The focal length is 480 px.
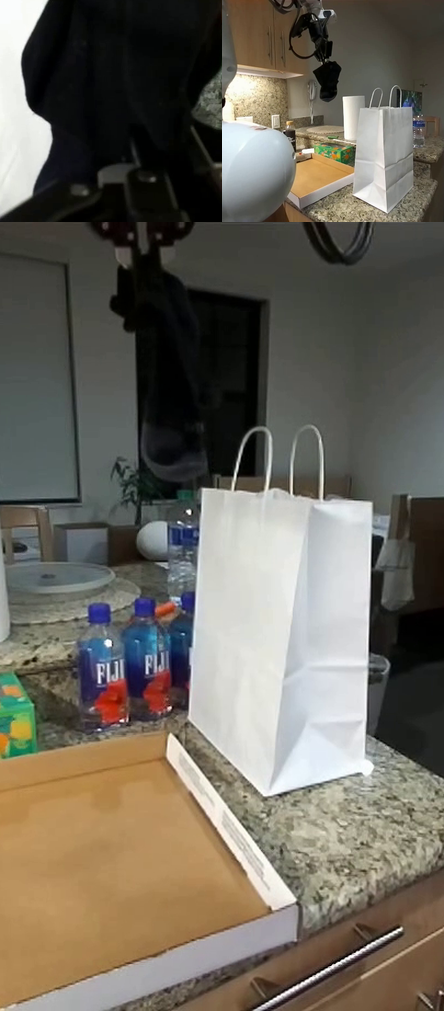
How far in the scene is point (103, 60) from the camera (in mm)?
155

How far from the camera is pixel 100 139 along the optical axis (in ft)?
0.516

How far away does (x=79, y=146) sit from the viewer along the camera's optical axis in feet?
0.526

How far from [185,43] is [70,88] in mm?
40

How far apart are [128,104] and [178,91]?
0.053 feet

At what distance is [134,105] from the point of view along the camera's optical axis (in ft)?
0.489

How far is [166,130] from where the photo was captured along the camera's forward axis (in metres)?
0.146

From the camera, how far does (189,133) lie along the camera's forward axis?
151 mm

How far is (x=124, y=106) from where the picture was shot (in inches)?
5.99

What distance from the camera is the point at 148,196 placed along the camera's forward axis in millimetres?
115

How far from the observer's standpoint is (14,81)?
49.1cm

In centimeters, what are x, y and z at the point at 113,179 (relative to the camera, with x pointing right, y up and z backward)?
(0.1, -1.9, -13.1)

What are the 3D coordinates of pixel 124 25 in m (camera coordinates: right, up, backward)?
(0.004, 0.027, -0.151)

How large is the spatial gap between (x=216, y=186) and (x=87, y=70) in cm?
5.7

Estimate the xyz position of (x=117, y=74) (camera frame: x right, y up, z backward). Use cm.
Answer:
(0.2, 1.2, -15.3)

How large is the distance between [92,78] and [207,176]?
4.9 cm
